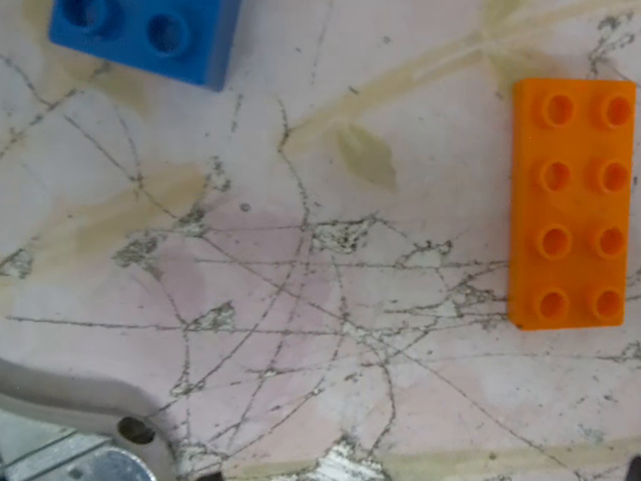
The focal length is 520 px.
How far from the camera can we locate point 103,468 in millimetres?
140

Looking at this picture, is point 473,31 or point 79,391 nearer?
point 473,31

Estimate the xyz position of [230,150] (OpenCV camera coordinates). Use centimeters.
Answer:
(-2.1, -2.2, 14.0)

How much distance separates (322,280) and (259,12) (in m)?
0.066

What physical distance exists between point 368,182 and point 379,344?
4.2cm

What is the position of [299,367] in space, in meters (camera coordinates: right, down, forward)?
(-0.004, 0.032, 0.148)

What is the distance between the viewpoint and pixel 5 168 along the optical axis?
0.143 metres

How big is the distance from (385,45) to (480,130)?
3.3 centimetres

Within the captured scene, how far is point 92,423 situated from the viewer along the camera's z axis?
14.3 cm

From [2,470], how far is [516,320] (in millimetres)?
128

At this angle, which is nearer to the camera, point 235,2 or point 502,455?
point 235,2

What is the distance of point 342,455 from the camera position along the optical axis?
15.2 cm

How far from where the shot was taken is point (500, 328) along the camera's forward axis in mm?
144

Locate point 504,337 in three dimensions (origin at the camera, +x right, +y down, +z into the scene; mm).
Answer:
(54, 26, 145)

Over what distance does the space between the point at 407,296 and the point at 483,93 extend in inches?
2.23

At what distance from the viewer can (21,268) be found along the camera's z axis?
14.7 cm

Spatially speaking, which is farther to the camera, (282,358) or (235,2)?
(282,358)

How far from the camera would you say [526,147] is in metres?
0.127

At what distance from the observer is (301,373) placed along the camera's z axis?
0.149 m

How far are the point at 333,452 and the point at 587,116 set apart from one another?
11.1 centimetres

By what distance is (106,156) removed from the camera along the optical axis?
0.464 ft
